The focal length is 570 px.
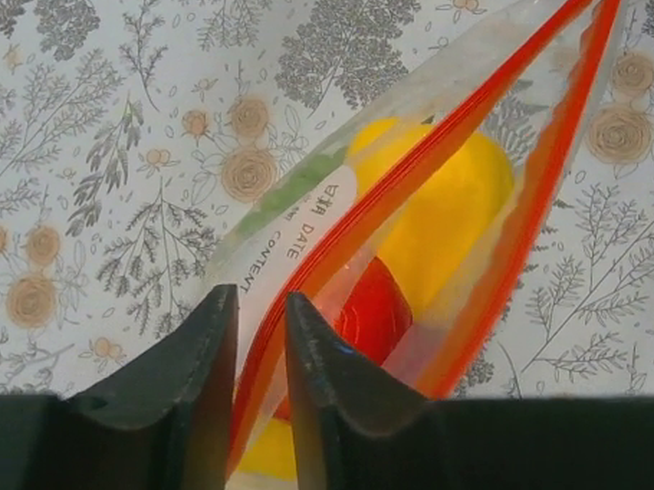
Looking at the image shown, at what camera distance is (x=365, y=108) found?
38.7 cm

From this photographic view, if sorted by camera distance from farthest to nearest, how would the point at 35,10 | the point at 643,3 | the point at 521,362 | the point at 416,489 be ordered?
the point at 35,10
the point at 643,3
the point at 521,362
the point at 416,489

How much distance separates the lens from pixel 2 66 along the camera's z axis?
1.360 ft

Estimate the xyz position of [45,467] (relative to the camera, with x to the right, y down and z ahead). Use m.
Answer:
(-0.015, 0.012, 0.029)

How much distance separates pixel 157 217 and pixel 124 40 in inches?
5.56

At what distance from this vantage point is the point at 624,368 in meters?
0.35

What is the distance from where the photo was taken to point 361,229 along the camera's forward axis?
18.7 cm

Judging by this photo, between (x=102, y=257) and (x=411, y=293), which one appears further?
(x=102, y=257)

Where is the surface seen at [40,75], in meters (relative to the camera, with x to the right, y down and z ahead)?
(-0.221, -0.131, 0.411)

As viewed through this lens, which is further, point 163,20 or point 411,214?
point 163,20

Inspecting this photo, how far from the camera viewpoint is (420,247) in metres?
0.24

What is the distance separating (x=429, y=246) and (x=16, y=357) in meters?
0.31

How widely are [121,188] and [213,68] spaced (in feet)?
0.36

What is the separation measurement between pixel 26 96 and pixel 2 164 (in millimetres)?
56

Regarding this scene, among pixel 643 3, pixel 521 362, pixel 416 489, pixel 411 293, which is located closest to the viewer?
pixel 416 489

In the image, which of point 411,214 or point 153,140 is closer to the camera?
point 411,214

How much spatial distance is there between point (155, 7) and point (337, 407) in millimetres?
414

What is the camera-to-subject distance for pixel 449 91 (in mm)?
386

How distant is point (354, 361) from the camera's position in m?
0.10

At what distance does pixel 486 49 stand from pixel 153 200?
0.25 meters

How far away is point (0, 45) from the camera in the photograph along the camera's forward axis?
417 millimetres

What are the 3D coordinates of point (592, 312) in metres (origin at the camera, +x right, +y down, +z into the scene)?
(0.160, 0.041, 0.360)

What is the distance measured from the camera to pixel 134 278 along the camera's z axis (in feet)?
1.26
